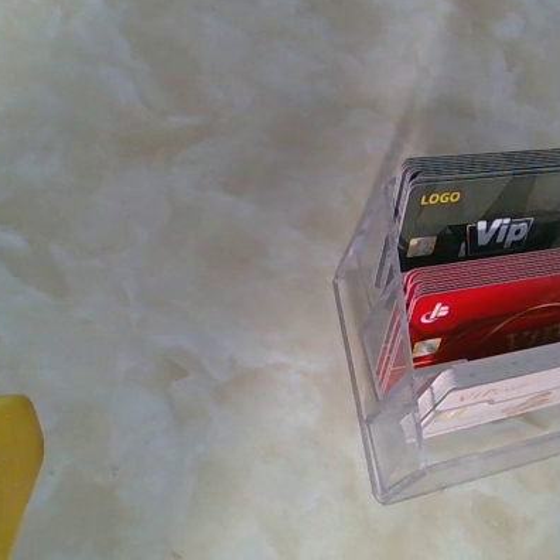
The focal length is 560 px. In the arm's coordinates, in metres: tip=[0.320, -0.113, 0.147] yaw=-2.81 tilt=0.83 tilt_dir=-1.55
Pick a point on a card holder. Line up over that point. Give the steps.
Card holder: at (446, 424)
Going straight down, the gripper lands at: (203, 419)
Gap right in the image ≈ 0.094 m
Gap up in the image ≈ -0.001 m
Image right, in the arm's axes = (cos(yaw), sin(yaw)) = (cos(-2.81), sin(-2.81)) = (-0.946, -0.326)
Image up, in the arm's axes = (-sin(yaw), cos(yaw)) = (0.326, -0.946)
Move = gap right · image right + gap up · image up = 0.094 · (-0.946, -0.326) + (-0.001) · (0.326, -0.946) = (-0.089, -0.030) m
New position = tip + move = (0.320, -0.113) + (-0.089, -0.030) = (0.231, -0.143) m
Length of the move = √((-0.089)² + (-0.030)²) = 0.094 m
Lined up to begin with (within 0.02 m)? 0.094 ≥ 0.02, so no
